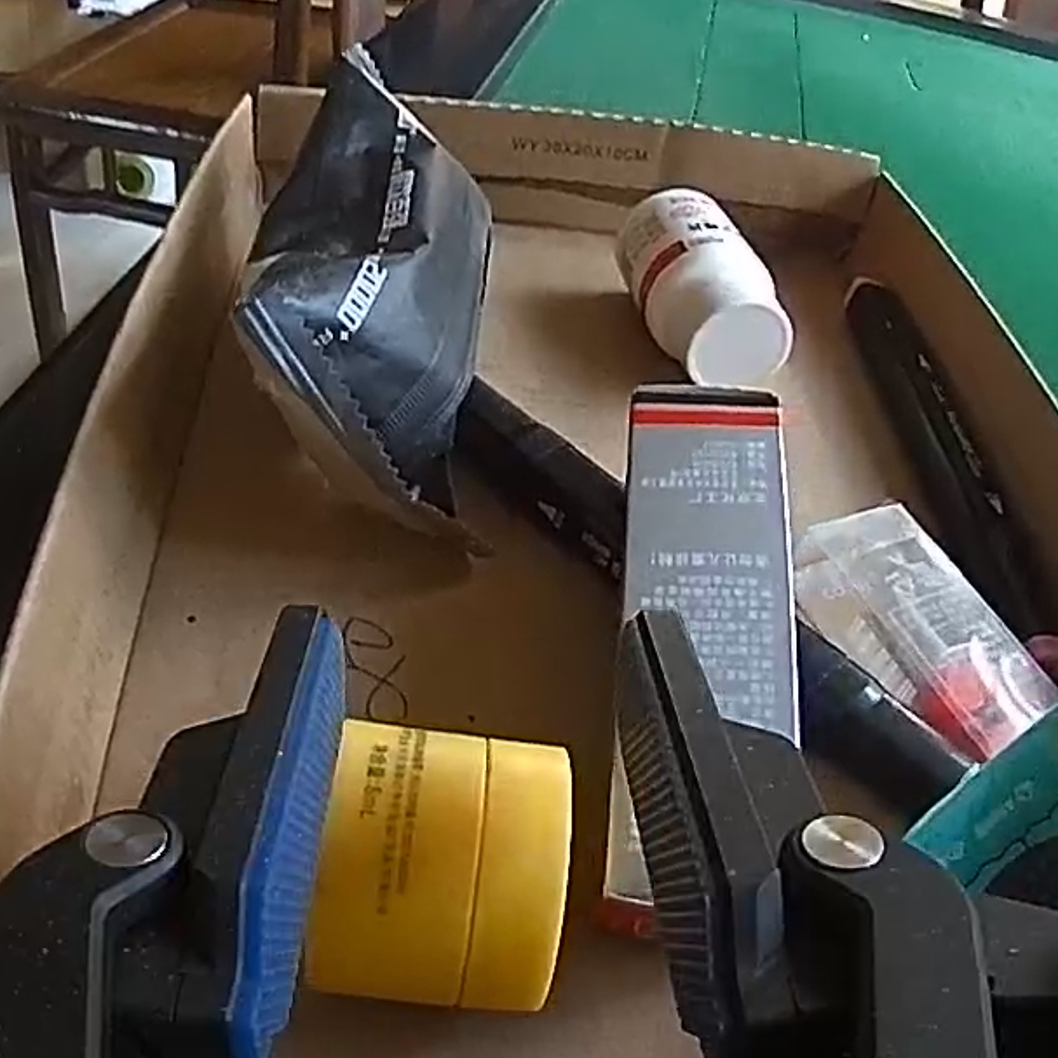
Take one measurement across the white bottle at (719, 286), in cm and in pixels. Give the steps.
Physical span ~ 3.3 cm
Edges: (643, 325), (764, 264)
Span in the image = sqrt((764 - 643)**2 + (325 - 264)**2) = 136 px
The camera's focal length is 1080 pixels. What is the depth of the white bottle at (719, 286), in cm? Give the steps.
Depth = focal length * physical span / span in the image = 1080 * 3.3 / 136 = 26.2 cm
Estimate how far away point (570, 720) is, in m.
0.183
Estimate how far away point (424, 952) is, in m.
0.124
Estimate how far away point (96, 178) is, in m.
1.217
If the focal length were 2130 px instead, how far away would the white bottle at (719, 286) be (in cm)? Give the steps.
Depth = focal length * physical span / span in the image = 2130 * 3.3 / 136 = 51.7 cm
